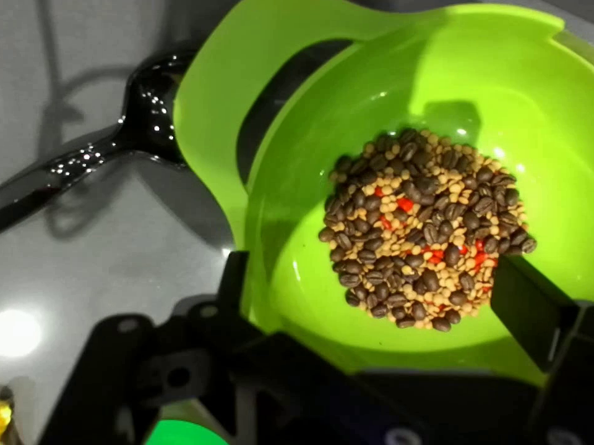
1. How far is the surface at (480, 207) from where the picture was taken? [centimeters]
25.5 centimeters
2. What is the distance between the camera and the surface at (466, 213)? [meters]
0.258 meters
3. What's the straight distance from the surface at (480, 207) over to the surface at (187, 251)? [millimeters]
173 millimeters
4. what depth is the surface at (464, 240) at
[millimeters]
259 millimeters
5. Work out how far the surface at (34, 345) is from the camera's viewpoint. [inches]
11.4 inches
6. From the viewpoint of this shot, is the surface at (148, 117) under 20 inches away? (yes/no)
yes
